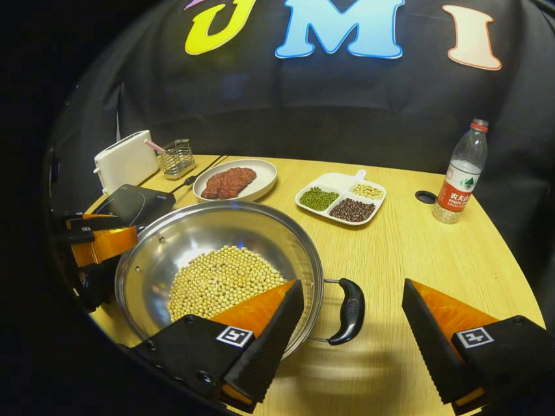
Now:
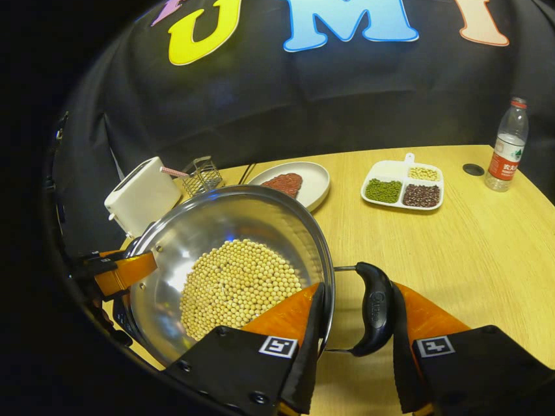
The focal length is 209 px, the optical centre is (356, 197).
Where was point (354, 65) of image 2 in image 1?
[333, 78]
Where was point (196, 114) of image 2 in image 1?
[191, 100]
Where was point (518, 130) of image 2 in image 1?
[472, 156]
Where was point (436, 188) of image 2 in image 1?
[372, 206]
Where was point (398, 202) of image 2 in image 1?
[325, 211]
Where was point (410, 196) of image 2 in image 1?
[341, 209]
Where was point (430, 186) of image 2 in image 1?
[367, 203]
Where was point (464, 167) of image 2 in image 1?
[418, 193]
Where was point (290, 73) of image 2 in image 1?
[276, 77]
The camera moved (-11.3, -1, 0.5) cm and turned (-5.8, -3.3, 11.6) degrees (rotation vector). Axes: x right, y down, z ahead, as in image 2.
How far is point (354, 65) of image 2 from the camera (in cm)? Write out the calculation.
Same point in image 1: (333, 78)
Lens distortion: too large to triangulate
Estimated depth ≈ 46.1 cm
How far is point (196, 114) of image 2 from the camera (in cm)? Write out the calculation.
Same point in image 1: (191, 100)
Lens distortion: too large to triangulate
Estimated depth ≈ 49.8 cm
